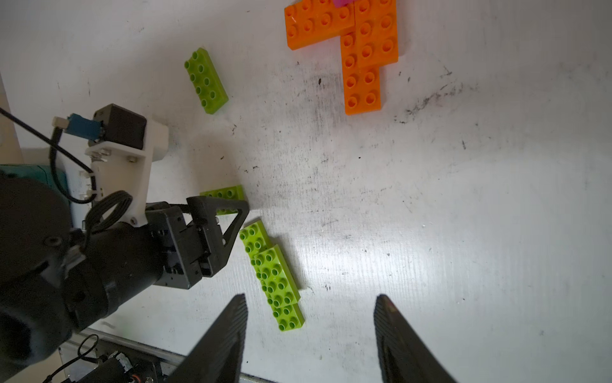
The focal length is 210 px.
### To line up with the lime-green brick at (253, 234), should the gripper head left or head right?
left

### moving the gripper 6 cm forward: do the fingertips end up short of the lime-green brick at (253, 234)?
yes

### Which side is the lime-green lego at (198, 65) on compared to the green brick at (290, 318) in the image, right or left?
left

### From the green brick at (290, 318), is the lime-green lego at (198, 65) down or up in the frame?
up

